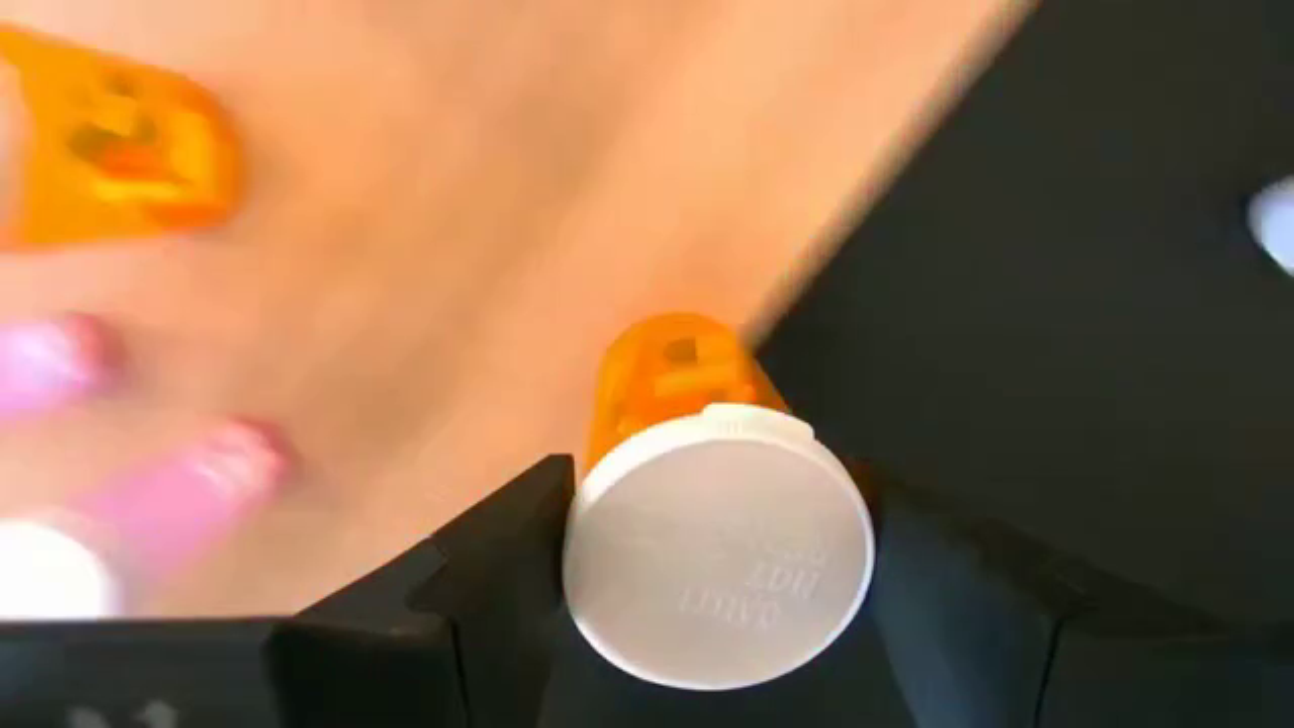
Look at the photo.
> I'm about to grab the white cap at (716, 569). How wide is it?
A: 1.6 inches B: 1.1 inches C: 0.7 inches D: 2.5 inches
A
